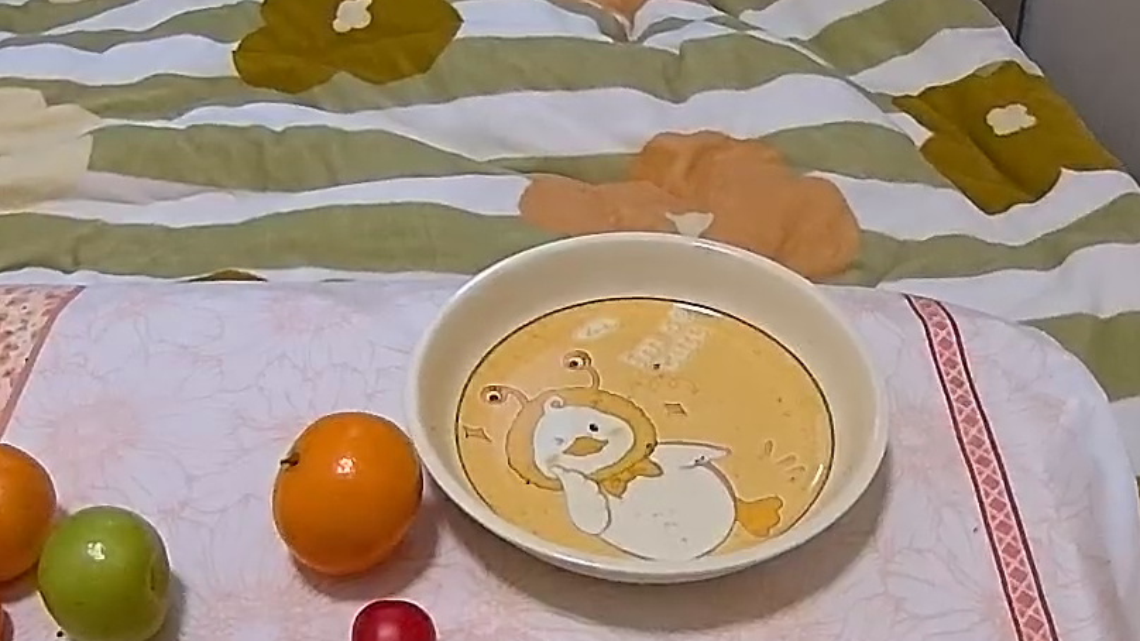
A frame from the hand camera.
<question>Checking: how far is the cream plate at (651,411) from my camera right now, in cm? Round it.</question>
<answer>46 cm</answer>
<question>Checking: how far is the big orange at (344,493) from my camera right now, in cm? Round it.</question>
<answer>37 cm</answer>
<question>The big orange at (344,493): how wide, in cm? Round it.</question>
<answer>5 cm</answer>
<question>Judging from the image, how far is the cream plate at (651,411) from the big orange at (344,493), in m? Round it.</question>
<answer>0.15 m</answer>
